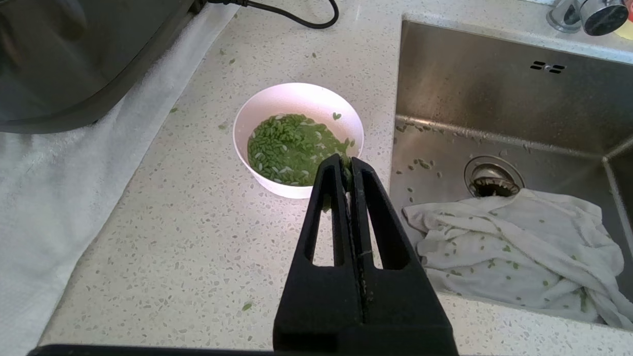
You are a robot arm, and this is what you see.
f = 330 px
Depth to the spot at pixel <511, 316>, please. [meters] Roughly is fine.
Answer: 0.29
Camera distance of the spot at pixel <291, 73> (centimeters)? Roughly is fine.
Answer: 43
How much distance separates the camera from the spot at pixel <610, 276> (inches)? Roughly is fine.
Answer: 20
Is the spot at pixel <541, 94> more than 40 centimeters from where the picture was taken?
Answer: Yes
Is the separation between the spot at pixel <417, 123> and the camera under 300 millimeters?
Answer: No
